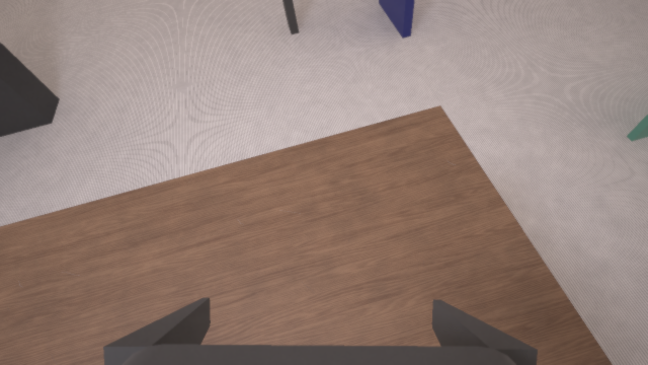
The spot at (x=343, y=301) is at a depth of 46 centimetres.
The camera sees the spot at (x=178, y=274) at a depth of 51 centimetres.
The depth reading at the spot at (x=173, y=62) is 228 centimetres.
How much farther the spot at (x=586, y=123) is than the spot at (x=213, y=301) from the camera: 110 centimetres.
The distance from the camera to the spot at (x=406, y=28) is 206 centimetres.
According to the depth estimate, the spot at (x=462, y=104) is 174 centimetres from the camera.
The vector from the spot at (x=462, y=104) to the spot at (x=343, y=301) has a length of 157 centimetres.
